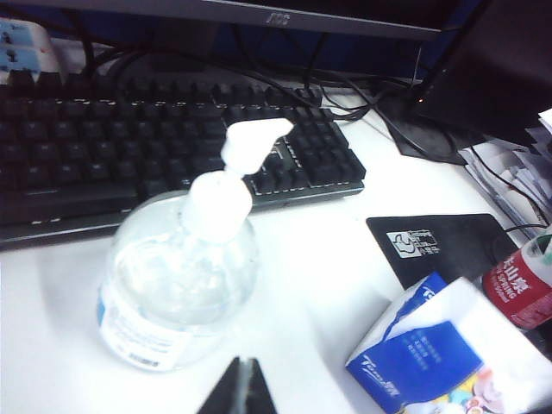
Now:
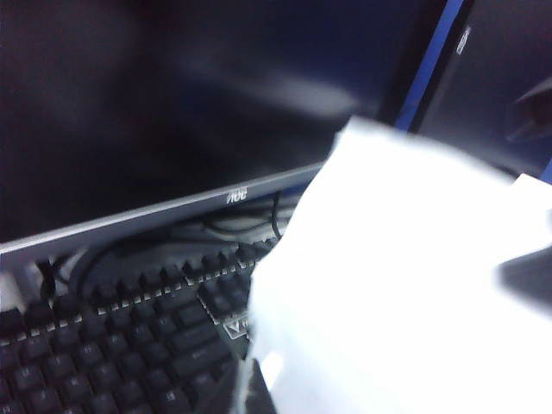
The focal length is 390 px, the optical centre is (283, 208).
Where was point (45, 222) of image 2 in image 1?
out of view
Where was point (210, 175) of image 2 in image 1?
out of view
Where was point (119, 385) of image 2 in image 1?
[142, 160]
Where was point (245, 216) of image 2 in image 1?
[280, 72]
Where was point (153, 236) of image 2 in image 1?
[189, 51]
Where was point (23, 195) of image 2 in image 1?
out of view
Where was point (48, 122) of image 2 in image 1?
out of view
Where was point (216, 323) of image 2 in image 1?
hidden
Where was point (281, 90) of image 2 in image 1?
out of view
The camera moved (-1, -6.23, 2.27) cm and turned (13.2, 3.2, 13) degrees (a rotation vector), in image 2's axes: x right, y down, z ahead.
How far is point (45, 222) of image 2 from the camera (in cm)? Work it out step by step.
In image 1: out of view, so can't triangulate
Depth by eye ≈ 21.5 cm
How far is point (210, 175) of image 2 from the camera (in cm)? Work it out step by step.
In image 1: out of view, so can't triangulate
Depth by eye ≈ 29.8 cm
